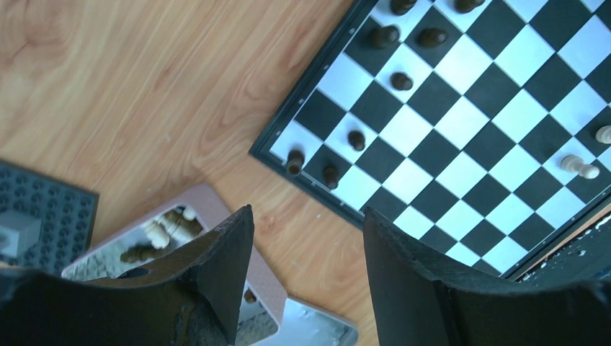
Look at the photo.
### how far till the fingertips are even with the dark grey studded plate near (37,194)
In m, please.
0.106

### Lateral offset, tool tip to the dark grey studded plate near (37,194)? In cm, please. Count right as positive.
-28.6

